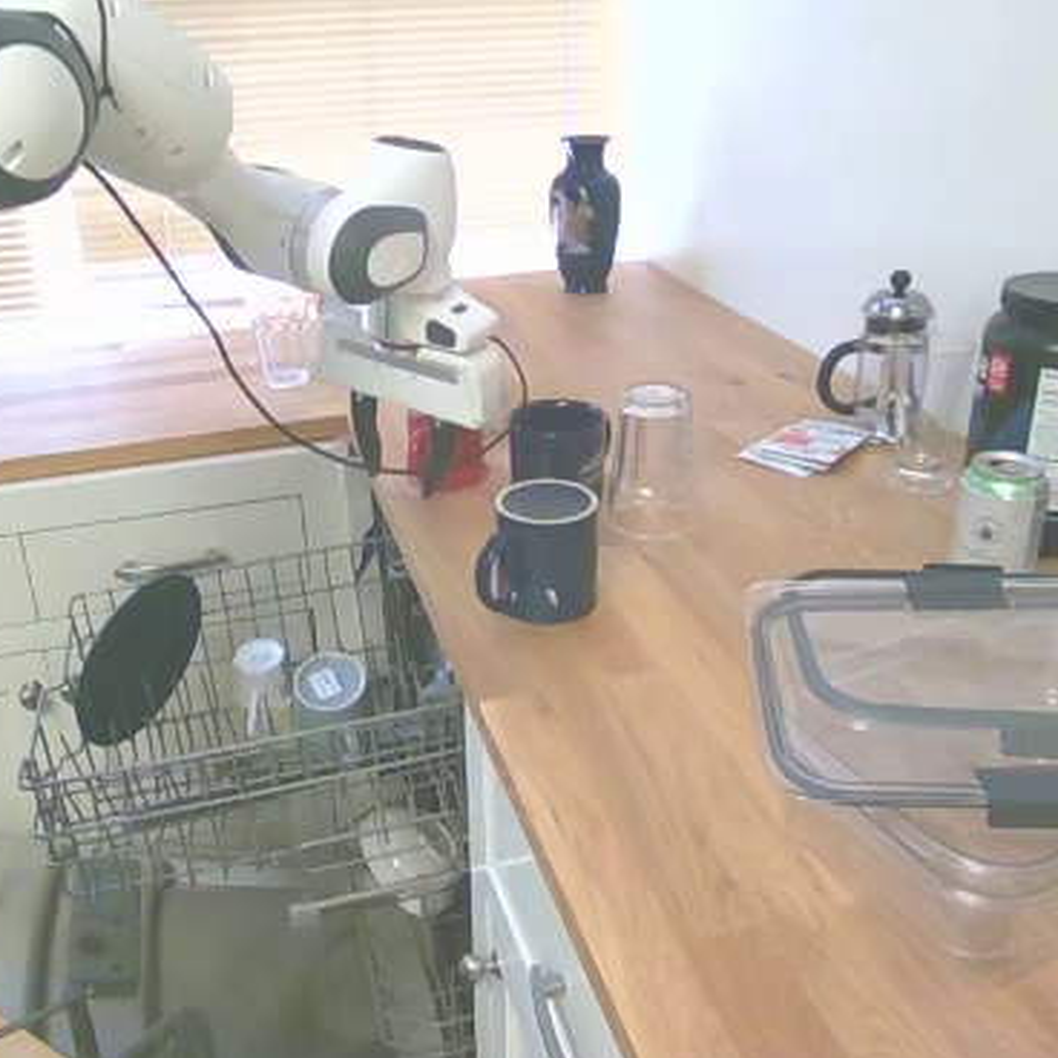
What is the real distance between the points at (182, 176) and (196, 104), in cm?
5.3
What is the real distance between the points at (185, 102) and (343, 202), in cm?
22.0
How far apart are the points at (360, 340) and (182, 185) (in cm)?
34.3
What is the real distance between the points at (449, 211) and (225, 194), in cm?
19.9
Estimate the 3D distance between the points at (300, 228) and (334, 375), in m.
0.22
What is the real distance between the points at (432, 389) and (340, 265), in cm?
18.7
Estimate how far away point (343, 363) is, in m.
1.11
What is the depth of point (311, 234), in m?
0.93
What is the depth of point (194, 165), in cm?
76.0
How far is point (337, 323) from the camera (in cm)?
109.8
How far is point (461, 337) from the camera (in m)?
1.01
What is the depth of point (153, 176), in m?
0.76
